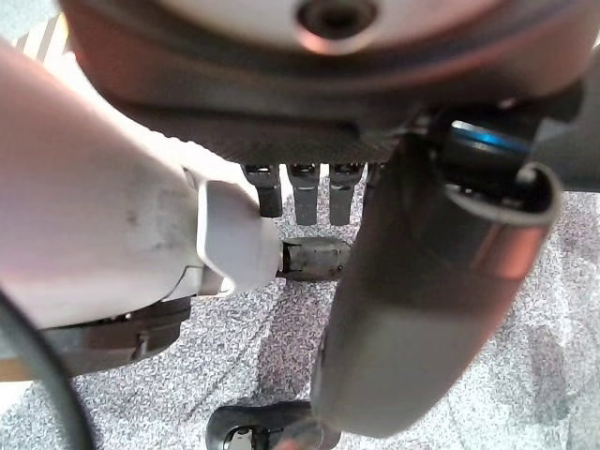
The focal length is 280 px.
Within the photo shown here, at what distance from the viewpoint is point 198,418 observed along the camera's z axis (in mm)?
397

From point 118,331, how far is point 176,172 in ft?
0.211

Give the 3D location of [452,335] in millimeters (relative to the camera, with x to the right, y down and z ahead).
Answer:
(29, 21, 60)

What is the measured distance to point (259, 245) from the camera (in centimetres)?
16.5

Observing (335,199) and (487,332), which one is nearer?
(487,332)

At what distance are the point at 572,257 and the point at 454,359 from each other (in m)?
0.553

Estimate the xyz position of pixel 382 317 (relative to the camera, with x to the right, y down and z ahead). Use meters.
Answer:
(0.015, 0.017, 0.061)

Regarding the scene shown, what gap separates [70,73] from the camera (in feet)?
1.474

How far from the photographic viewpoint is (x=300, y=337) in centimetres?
42.2

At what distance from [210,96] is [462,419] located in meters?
0.531

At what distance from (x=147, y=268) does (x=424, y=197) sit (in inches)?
3.82

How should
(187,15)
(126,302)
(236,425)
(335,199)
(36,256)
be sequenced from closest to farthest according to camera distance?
(187,15) → (36,256) → (126,302) → (335,199) → (236,425)

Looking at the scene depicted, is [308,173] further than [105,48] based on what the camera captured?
Yes

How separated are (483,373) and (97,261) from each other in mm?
513

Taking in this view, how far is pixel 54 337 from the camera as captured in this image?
89 millimetres

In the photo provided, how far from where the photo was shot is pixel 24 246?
0.065 meters

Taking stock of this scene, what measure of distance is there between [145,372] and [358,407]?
0.438 meters

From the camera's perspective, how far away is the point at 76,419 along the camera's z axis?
90 mm

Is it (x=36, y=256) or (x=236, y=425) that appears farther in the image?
(x=236, y=425)

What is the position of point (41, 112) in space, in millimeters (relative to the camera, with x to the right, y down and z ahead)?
(-64, -29, 66)

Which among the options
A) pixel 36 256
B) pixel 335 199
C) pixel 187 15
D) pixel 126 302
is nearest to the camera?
pixel 187 15

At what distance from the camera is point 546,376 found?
1.434 feet

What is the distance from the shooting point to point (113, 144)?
86mm
